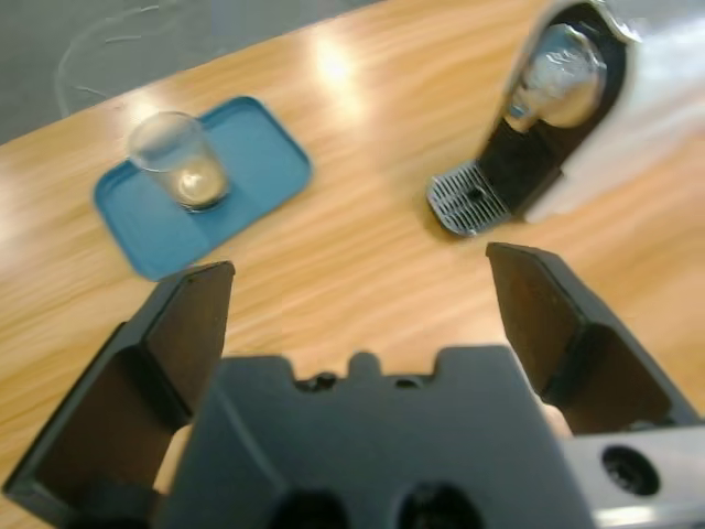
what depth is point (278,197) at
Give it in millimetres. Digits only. 399
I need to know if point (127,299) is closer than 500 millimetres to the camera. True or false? true
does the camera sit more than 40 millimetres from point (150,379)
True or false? true
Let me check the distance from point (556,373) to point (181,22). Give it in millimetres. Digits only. 2127
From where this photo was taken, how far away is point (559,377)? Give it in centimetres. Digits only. 8.1
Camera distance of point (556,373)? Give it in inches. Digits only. 3.2
